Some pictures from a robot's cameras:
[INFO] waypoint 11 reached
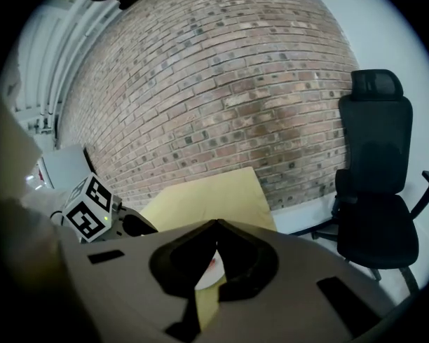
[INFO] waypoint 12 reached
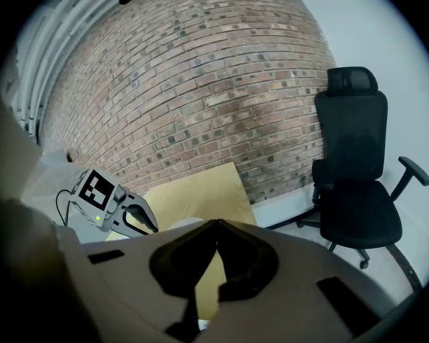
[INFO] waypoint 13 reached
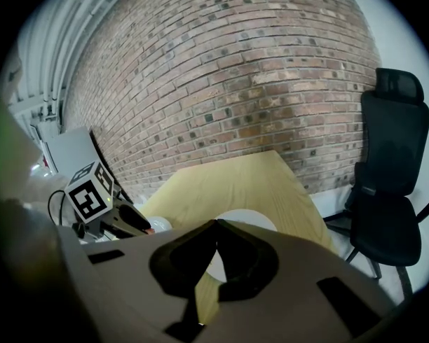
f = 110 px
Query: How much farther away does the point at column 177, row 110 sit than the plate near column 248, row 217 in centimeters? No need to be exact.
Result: 30
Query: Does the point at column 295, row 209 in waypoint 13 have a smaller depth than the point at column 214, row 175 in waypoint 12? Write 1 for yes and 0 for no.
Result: 1
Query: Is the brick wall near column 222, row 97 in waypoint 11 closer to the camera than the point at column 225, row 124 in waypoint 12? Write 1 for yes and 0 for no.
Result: 1
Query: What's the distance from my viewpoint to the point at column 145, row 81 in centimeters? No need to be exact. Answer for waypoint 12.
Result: 42
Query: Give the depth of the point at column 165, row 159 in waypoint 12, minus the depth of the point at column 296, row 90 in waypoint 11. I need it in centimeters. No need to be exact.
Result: 26
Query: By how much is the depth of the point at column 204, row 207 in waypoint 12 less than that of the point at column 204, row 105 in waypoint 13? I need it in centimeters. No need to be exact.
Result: 15
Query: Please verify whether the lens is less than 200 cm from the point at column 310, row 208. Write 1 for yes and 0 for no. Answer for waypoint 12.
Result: 1
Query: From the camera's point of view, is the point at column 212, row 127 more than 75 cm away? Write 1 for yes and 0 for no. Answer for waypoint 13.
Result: 0
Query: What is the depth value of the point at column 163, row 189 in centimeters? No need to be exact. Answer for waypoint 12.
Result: 61
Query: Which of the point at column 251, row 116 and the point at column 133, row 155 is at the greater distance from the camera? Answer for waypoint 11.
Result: point at column 133, row 155
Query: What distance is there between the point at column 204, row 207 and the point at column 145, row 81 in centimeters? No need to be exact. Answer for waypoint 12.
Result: 74
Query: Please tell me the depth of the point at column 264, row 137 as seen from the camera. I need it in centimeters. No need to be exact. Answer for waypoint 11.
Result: 50
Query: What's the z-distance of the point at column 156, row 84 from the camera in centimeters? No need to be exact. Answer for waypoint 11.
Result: 46
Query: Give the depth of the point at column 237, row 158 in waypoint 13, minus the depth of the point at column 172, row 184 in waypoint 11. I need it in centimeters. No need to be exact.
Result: -16
